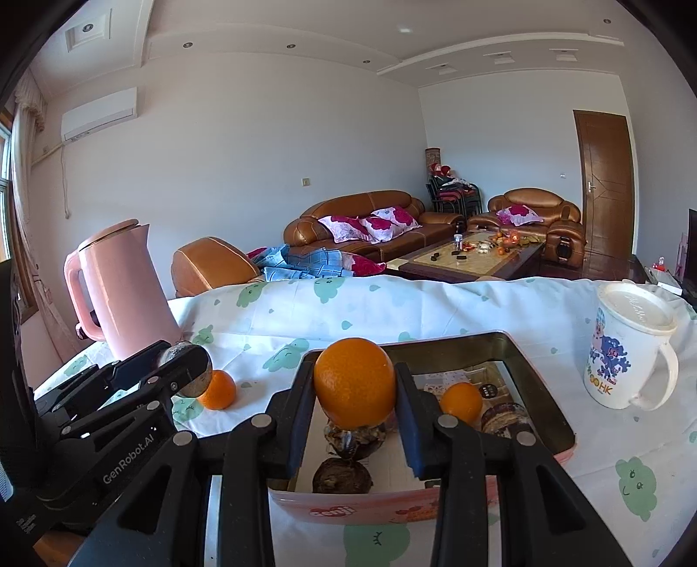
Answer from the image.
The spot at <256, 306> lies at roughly 0.39 meters from the camera.
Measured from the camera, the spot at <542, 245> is 1.78 meters away.
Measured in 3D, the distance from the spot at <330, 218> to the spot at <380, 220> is 0.56 meters.
